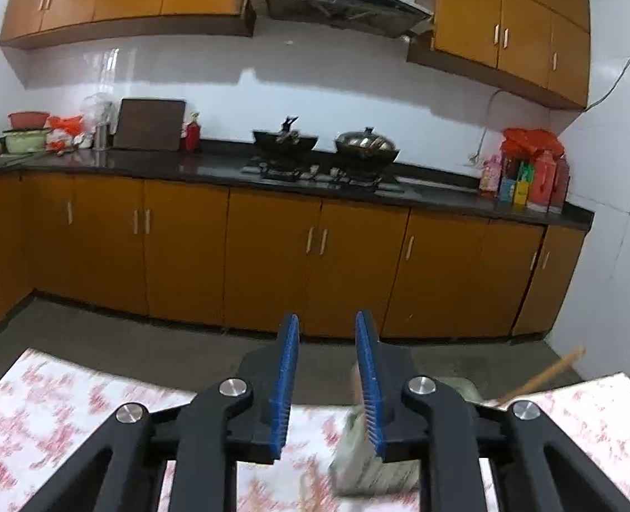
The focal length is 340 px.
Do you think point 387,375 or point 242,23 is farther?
point 242,23

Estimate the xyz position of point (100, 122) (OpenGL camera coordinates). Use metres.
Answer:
(-1.255, 0.747, -1.600)

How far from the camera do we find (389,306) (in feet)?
5.248

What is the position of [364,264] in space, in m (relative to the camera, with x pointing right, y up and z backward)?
(0.219, -0.036, -1.503)

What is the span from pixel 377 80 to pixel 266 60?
0.627 metres

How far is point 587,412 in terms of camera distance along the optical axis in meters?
0.447

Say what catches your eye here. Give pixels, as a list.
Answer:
- red-flowered white tablecloth (50, 430)

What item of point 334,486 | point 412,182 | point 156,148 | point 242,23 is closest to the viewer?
point 334,486

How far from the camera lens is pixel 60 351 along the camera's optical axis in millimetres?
1195

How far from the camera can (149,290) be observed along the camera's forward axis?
1.482 metres

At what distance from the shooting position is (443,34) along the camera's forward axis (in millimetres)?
1319

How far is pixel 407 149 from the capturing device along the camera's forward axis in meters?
1.880

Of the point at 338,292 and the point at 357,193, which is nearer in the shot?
the point at 357,193

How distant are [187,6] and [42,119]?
1121mm

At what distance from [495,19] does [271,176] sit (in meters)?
1.424

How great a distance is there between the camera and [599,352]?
4.450ft

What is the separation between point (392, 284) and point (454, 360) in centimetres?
55.3

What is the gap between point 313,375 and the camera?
1.443m
